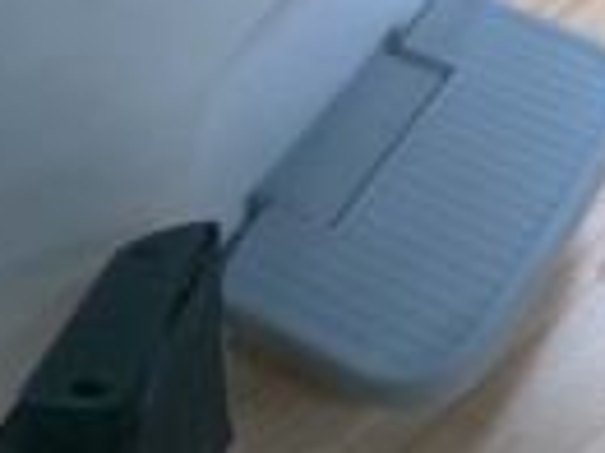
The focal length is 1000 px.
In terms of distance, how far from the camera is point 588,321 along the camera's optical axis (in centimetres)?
16.1

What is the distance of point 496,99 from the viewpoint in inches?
5.89

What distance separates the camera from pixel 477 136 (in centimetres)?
14.6

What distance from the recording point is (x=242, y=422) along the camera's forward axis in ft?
0.51

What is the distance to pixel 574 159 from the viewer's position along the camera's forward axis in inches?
5.63

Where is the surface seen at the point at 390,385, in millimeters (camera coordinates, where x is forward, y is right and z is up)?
(129, 12, -21)

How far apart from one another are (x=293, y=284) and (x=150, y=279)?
47mm

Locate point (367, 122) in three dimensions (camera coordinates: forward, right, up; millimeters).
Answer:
(149, 10, 15)

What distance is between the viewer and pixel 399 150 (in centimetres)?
14.6

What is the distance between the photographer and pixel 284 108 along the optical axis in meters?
0.14

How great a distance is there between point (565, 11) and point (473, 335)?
0.09 meters

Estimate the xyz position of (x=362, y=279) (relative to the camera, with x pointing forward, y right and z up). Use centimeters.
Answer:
(13.6, 0.8, -0.7)

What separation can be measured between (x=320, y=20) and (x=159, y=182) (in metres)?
0.04

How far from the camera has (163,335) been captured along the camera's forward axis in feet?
0.27

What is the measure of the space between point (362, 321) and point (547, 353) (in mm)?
41

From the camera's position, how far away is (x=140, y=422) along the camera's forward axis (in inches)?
2.89
